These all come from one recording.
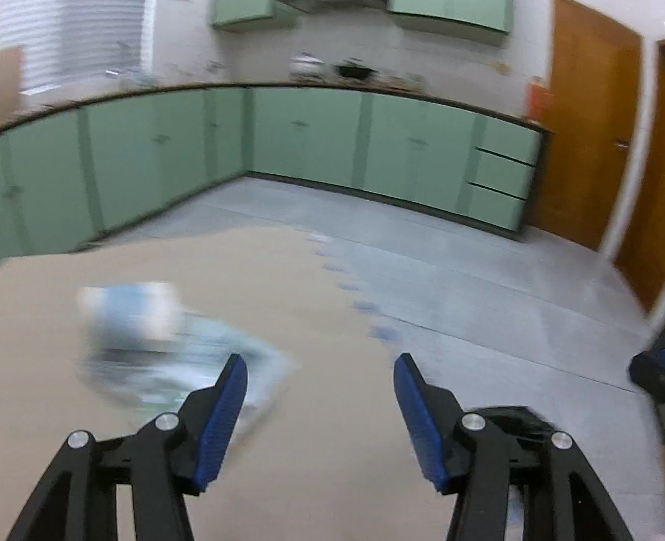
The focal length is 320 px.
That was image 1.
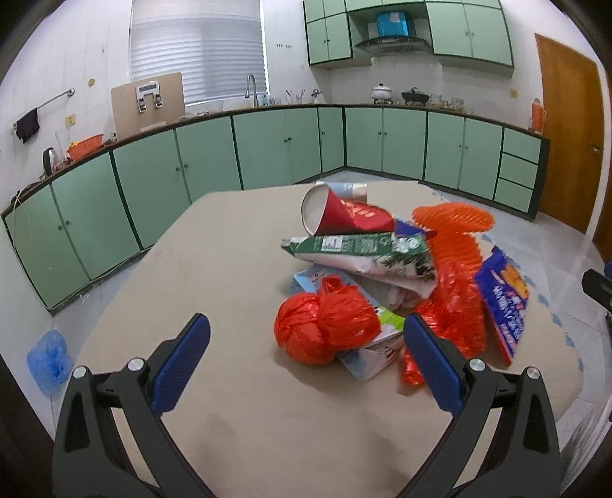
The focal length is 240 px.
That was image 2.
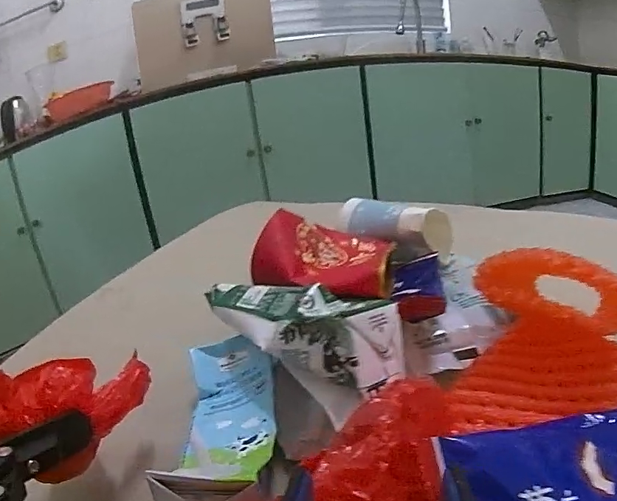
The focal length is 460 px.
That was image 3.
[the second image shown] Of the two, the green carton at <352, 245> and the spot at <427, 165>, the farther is the spot at <427, 165>.
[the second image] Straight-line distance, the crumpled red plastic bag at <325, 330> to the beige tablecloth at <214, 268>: 0.7 ft.
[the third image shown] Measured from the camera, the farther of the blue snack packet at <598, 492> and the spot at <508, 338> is the spot at <508, 338>.
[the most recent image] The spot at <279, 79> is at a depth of 5.2 ft.
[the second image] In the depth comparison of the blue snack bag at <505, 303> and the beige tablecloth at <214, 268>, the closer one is the blue snack bag.
